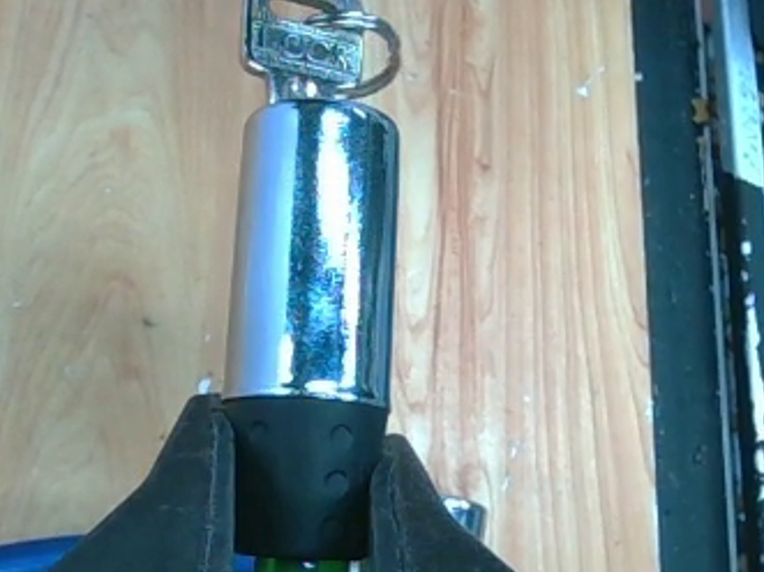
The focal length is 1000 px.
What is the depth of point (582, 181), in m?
0.329
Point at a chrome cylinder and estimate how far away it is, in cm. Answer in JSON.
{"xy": [321, 144], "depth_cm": 12.7}
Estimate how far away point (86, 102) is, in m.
0.319
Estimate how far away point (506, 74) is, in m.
0.338
